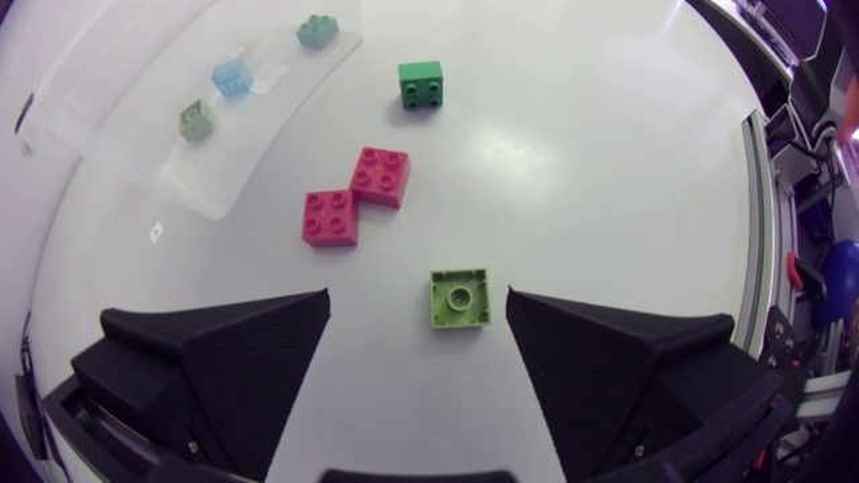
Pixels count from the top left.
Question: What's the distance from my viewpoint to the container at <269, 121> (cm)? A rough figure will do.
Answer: Roughly 24 centimeters

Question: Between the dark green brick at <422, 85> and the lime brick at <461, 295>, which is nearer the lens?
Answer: The lime brick

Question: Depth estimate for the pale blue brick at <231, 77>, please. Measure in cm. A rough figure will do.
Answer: Roughly 23 centimeters

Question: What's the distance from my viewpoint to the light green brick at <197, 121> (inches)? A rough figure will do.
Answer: Roughly 9 inches

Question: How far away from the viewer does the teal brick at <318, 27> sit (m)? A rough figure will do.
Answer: Roughly 0.21 meters

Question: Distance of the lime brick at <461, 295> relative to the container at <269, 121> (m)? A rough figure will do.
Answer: Roughly 0.21 meters

